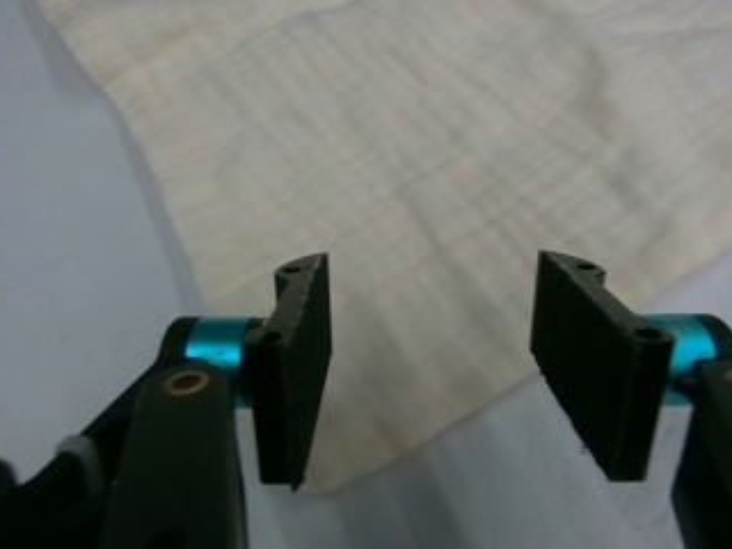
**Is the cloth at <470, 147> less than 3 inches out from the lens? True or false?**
false

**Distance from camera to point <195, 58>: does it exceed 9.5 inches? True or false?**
false

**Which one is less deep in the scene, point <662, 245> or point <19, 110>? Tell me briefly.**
I'd say point <662, 245>.

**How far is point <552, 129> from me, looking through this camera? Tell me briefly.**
6.0 inches or so.

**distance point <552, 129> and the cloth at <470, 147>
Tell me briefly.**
Best guess: 1.1 inches.

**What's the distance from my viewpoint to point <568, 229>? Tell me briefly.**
Its depth is about 5.4 inches.

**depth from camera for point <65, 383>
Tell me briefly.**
About 5.1 inches.

